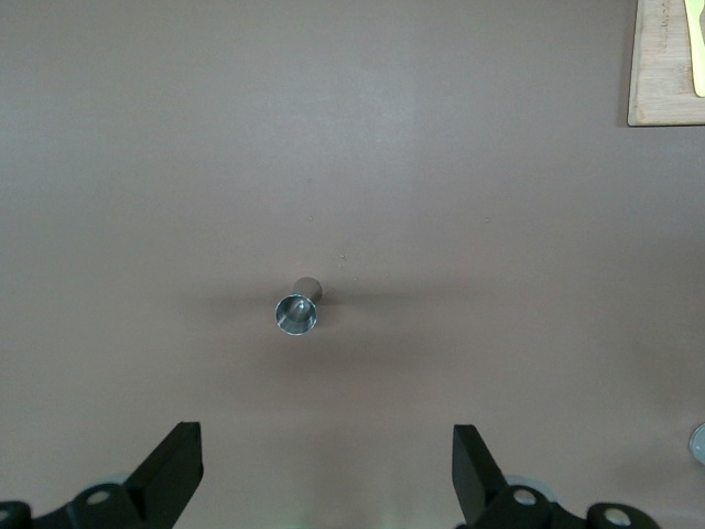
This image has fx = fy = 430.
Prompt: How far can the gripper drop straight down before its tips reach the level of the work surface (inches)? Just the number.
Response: 17.0

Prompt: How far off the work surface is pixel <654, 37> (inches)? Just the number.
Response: 0.6

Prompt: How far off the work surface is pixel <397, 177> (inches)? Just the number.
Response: 0.0

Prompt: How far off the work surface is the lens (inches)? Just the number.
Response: 22.9

